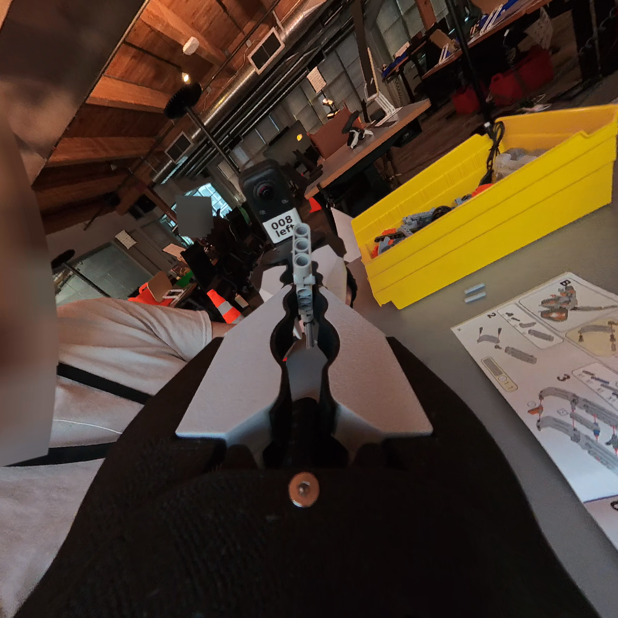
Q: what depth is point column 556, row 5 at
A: ~170.5 cm
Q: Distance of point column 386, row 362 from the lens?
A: ~8.4 cm
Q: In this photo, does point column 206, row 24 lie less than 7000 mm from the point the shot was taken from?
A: yes
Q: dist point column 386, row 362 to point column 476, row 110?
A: ~472.7 cm
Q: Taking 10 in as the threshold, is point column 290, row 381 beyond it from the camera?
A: yes
